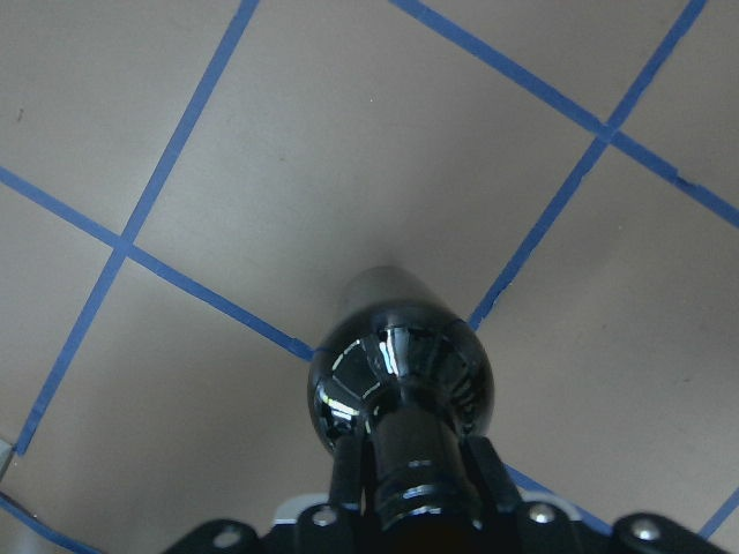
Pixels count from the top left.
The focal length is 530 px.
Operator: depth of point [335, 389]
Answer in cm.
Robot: Roughly 18.4cm
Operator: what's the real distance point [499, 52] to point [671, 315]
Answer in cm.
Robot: Roughly 21.5cm
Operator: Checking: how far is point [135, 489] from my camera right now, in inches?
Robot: Roughly 16.6in
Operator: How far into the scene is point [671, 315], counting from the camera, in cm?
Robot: Roughly 37.3cm
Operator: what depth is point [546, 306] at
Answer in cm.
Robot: Roughly 37.5cm
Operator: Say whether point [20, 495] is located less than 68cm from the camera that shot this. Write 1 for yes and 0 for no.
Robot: 1
